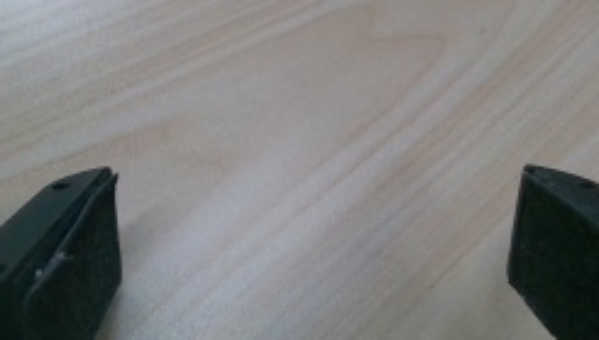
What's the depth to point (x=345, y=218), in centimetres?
Around 12.3 cm

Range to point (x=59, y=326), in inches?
Around 2.7 in

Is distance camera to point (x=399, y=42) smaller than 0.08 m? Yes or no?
No

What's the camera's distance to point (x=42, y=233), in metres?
Around 0.068 m

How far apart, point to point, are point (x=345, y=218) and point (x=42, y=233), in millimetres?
Around 71 mm

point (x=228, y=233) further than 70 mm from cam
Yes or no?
Yes

